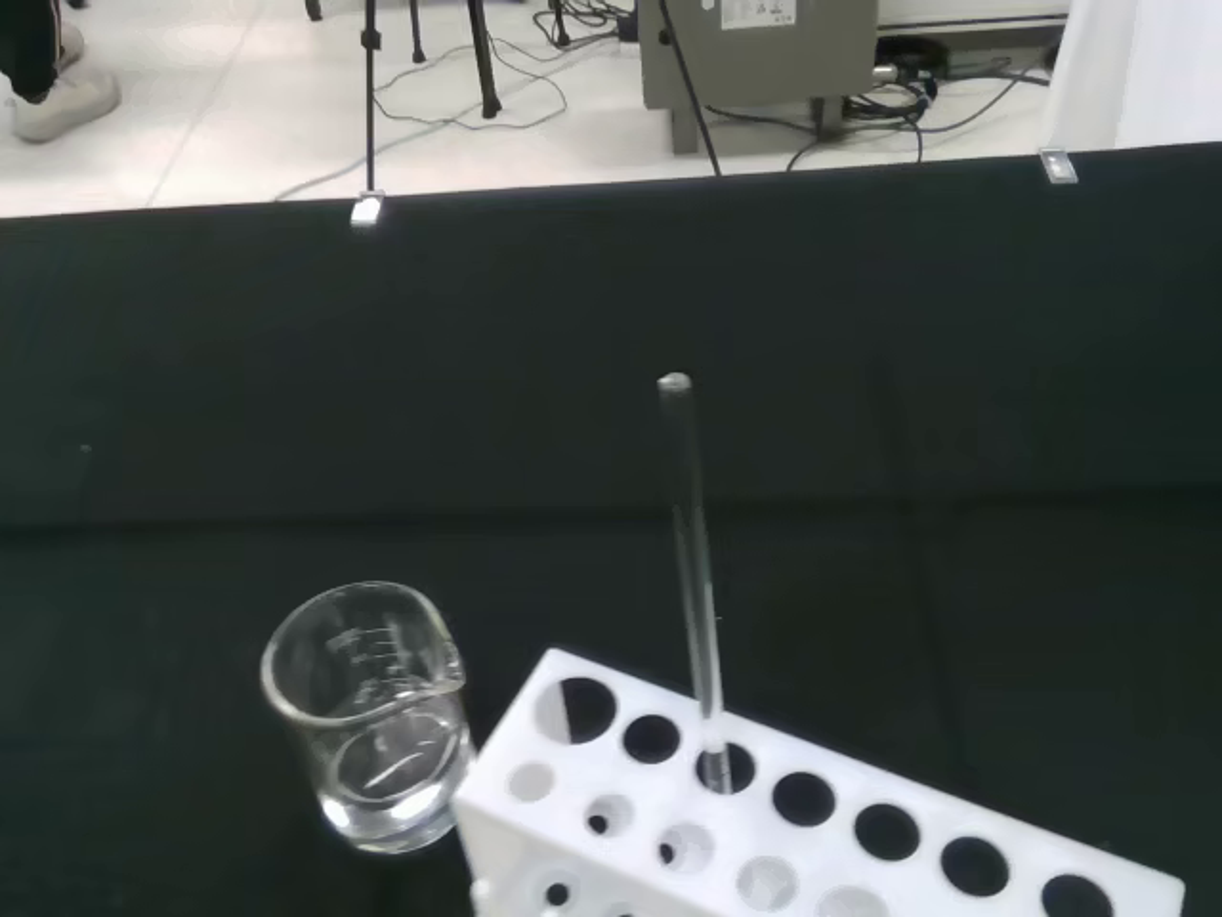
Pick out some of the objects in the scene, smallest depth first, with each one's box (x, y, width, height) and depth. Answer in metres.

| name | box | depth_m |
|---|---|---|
| white test tube rack | [453, 650, 731, 267] | 0.399 |
| glass beaker | [262, 583, 210, 271] | 0.497 |
| metal clip | [1039, 147, 40, 38] | 0.832 |
| metal clip | [351, 191, 35, 38] | 0.865 |
| gray metal box | [640, 0, 238, 118] | 2.237 |
| black cable | [844, 84, 92, 38] | 2.532 |
| beige shoe | [13, 73, 107, 70] | 2.676 |
| beige shoe | [57, 21, 29, 52] | 2.912 |

